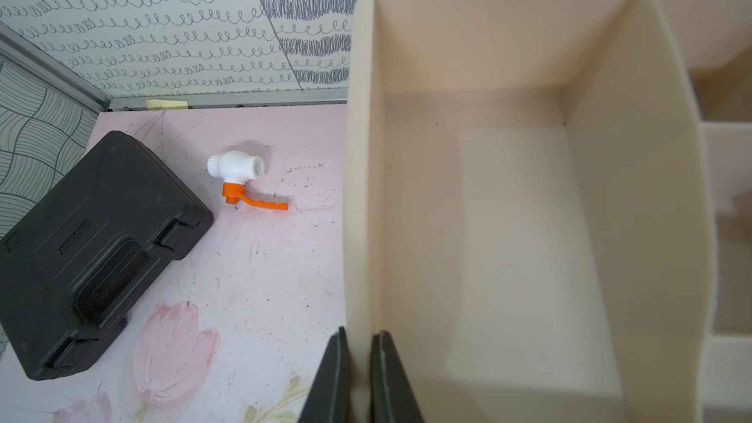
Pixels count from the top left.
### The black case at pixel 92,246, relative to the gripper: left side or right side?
left

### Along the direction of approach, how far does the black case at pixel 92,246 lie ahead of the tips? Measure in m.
approx. 0.209 meters

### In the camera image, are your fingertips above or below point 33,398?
above

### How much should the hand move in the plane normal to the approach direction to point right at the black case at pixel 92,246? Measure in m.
left 0.317 meters; down 0.120 meters

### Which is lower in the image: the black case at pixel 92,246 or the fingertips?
the fingertips

